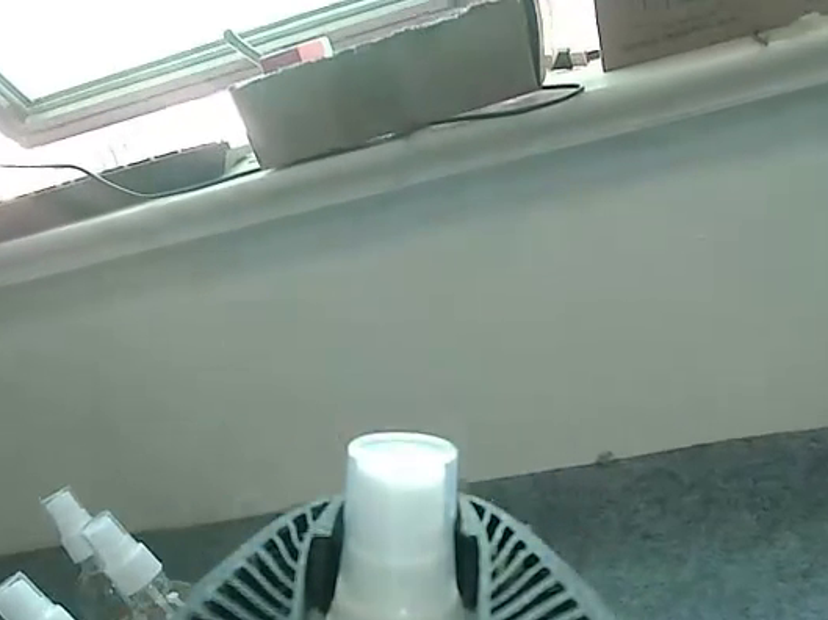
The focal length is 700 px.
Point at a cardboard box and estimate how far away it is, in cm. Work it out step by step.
Position in the image: (473, 58)
Endpoints: (248, 132), (540, 35)
Size in the image = sqrt((540 - 248)^2 + (132 - 35)^2) = 308 px
Physical size: about 18.1 cm
Distance = focal length * physical size / size in the image = 700 * 18.1 / 308 = 41.1 cm
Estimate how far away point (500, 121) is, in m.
0.390
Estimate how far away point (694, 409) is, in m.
0.495
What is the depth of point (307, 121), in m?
0.417
